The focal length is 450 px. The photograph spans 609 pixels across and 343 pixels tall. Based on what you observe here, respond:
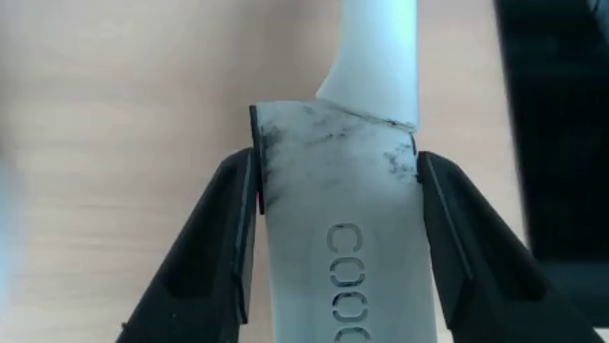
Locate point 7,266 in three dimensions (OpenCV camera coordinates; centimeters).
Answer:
(-20.4, 6.5, 30.3)

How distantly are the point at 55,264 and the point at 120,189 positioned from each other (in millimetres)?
67

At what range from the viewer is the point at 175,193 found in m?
0.33

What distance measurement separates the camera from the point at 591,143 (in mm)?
321

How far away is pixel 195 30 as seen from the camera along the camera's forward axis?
38.1 centimetres

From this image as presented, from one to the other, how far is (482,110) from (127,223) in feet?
0.91

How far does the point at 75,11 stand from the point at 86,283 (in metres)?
0.24

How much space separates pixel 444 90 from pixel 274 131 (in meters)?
0.25

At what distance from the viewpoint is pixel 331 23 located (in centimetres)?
38.1

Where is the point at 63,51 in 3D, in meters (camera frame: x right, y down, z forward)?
(-0.204, -0.102, 0.375)

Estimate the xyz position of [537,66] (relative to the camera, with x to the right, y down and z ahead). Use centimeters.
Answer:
(18.1, -8.2, 34.3)

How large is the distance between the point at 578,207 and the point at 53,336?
36.5 cm

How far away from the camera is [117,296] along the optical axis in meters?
0.30

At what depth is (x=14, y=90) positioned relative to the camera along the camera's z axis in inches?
14.23

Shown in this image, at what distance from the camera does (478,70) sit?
1.156 feet

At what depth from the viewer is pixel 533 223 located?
302mm

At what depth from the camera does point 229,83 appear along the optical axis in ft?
1.18

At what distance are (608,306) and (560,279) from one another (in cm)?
3.3
